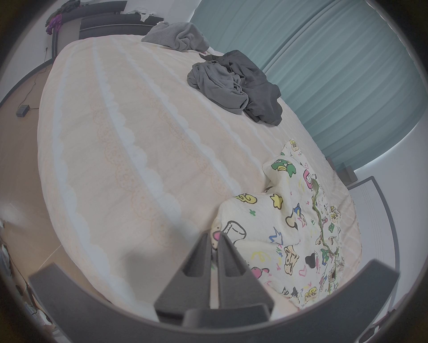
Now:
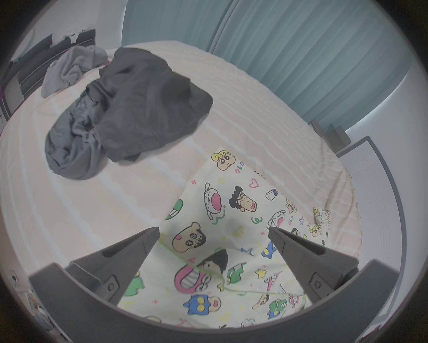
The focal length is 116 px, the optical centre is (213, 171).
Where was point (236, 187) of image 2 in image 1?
[300, 162]
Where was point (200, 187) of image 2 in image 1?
[288, 152]
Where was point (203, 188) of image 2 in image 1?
[289, 153]
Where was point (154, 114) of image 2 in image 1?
[274, 104]
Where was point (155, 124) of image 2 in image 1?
[274, 108]
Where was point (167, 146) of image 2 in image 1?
[269, 124]
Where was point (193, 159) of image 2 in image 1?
[281, 137]
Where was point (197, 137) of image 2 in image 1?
[279, 128]
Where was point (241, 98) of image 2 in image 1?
[289, 119]
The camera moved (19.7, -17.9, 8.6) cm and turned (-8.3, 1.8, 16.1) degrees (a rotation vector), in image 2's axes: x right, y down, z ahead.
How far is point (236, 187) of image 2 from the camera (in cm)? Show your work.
Match in image 1: (300, 162)
Lens distortion: too large to triangulate
Depth: about 22.1 cm
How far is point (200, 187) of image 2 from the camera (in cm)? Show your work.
Match in image 1: (288, 152)
Lens distortion: too large to triangulate
Depth: about 19.3 cm
